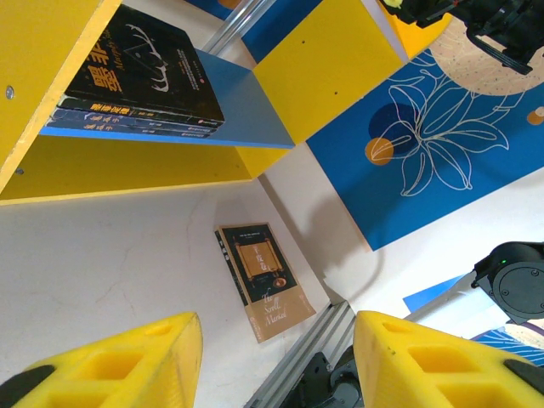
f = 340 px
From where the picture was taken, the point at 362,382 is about 0.087 meters away.
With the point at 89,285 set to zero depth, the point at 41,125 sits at -0.107 meters.
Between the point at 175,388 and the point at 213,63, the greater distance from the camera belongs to the point at 213,63.
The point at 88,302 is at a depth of 0.379 meters.
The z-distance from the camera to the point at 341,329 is 0.745 meters.
